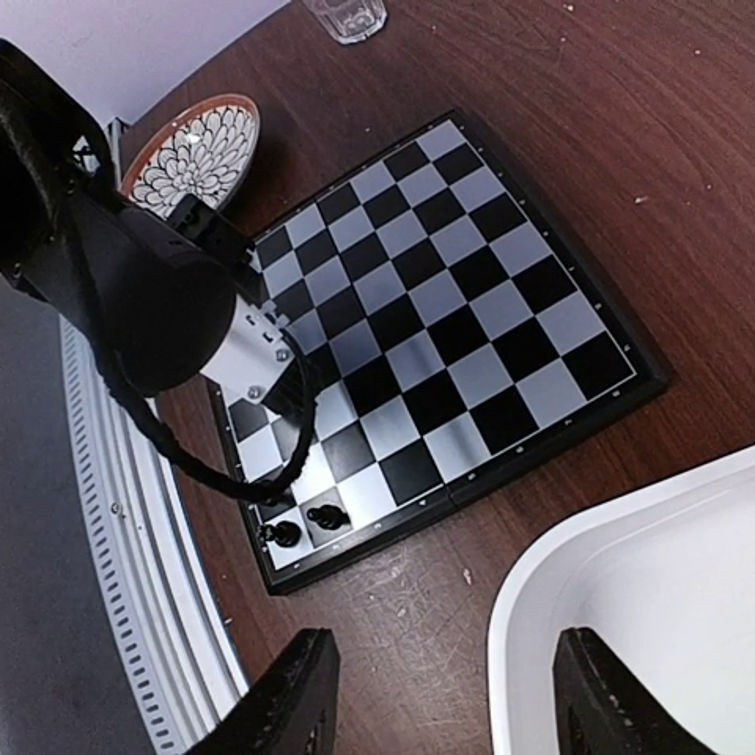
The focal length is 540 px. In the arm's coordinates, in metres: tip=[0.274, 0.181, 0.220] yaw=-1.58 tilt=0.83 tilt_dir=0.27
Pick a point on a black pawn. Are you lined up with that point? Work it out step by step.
Black pawn: pixel (329, 518)
Where the gripper would land if lowered straight down: (542, 607)
Offset right in the image ≈ -0.132 m
Offset up in the image ≈ 0.051 m
Image right, in the arm's axes = (cos(yaw), sin(yaw)) = (cos(-1.58), sin(-1.58)) = (-0.009, -1.000)
Image up, in the arm's axes = (-sin(yaw), cos(yaw)) = (1.000, -0.009)
Move = offset right × image right + offset up × image up = -0.132 × (-0.009, -1.000) + 0.051 × (1.000, -0.009) = (0.052, 0.132) m
Goal = tip + move = (0.274, 0.181) + (0.052, 0.132) = (0.326, 0.313) m
Distance to move = √(0.052² + 0.132²) = 0.142 m
Lined up (within 0.02 m)? 0.142 ≥ 0.02, so no
